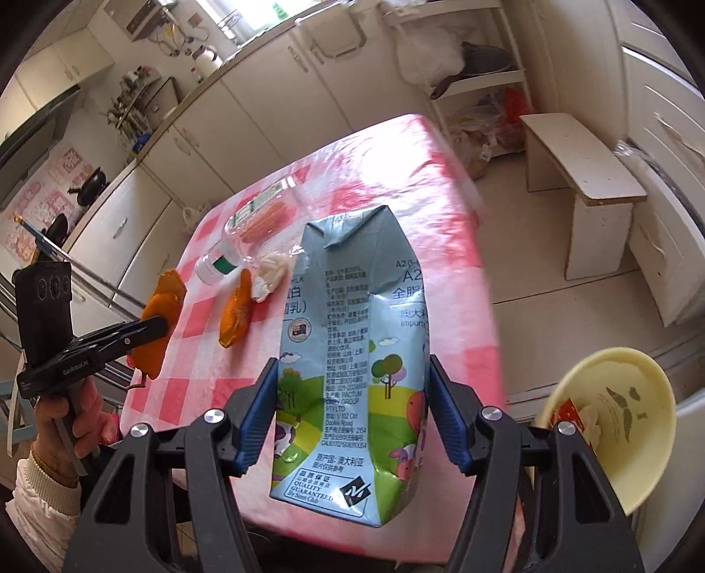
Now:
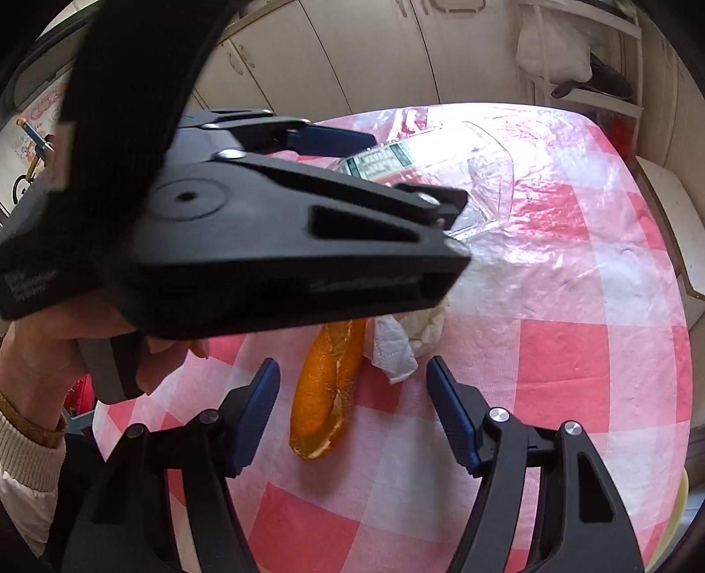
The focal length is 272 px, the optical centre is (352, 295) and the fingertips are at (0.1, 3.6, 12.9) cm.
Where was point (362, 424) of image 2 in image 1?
[254, 329]
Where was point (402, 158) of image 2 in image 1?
[251, 208]
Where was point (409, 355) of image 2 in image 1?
[264, 288]
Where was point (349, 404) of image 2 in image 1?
[242, 315]
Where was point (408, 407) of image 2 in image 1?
[271, 314]
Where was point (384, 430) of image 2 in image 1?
[262, 328]
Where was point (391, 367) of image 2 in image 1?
[256, 295]
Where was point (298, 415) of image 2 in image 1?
[222, 326]
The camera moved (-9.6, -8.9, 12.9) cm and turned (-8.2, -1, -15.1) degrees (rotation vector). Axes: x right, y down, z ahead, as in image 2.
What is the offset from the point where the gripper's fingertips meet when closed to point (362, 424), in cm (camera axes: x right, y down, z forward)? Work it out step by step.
Match in image 1: (254, 329)
Lens distortion: small
Without the rotation = (254, 329) rotated by (8.2, 1, 15.1) degrees = (259, 264)
Parallax in y = 264 - 424 = -160 px
Pixels from centre = 264 - 295 = -31 px
Depth = (focal length * move down - pixels from centre * move ahead) / parallax = (272 * (-8.9) - (-31) * 12.9) / (-160) = (-2420.8 - (-399.9)) / (-160) = -2020.9 / (-160) = 12.6 cm
Right of the camera ~ 0.5 cm
Down from the camera ~ 6.5 cm
From the fingertips = (right, down, depth) - fingertips = (0.5, 6.5, 12.6) - (0.1, 3.6, 12.9) = (0.4, 2.9, -0.3) cm
Is that point where the fingertips would close? no
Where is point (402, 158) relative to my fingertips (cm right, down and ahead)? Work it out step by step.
Match in image 1: (251, 208)
Lens distortion: too large to triangulate
Depth ~ 12.4 cm
Right of the camera ~ 2.5 cm
Down from the camera ~ -7.0 cm
From the fingertips = (right, down, depth) - fingertips = (2.5, -7.0, 12.4) - (0.1, 3.6, 12.9) = (2.4, -10.6, -0.5) cm
Is that point where the fingertips would close? no
